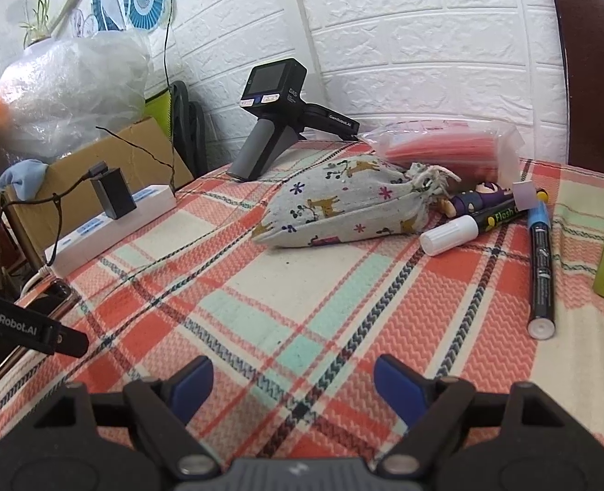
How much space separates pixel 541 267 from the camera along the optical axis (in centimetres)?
16.2

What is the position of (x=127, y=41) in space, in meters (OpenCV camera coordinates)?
(-0.358, -0.440, 0.568)

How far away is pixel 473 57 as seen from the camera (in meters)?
0.351

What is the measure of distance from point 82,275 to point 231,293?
0.204m

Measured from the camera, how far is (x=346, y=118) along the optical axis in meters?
0.459

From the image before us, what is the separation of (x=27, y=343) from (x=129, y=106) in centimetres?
63.1

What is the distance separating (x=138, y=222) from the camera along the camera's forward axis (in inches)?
15.35

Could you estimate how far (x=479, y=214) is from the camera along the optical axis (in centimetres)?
22.3

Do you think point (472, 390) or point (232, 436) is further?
point (232, 436)

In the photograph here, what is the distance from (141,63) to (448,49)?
1.974 feet

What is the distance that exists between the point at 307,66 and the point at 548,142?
37.3 cm

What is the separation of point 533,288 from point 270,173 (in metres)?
0.355

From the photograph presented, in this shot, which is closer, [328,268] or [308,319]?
[308,319]

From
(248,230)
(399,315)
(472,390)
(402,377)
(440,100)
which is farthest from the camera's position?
(440,100)

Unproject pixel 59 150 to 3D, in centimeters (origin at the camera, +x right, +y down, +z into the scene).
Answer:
(-44.0, -18.7, 50.6)

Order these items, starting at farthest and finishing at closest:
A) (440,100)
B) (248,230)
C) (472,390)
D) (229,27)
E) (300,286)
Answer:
(229,27), (440,100), (248,230), (300,286), (472,390)

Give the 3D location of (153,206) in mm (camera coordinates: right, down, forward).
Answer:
(-184, -52, 402)

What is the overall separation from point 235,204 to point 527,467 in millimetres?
375

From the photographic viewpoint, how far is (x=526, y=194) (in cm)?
20.5

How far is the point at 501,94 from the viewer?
1.154ft

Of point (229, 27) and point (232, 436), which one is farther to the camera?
point (229, 27)

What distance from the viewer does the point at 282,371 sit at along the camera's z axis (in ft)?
0.536

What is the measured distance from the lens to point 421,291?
0.627 ft
